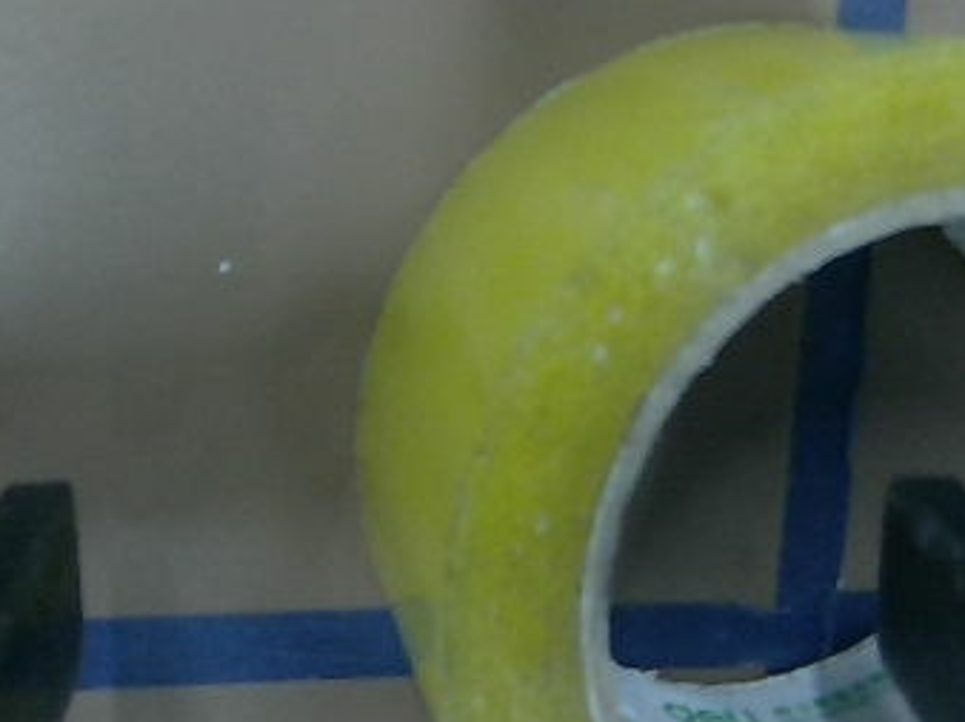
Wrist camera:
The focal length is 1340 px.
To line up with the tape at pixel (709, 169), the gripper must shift right.
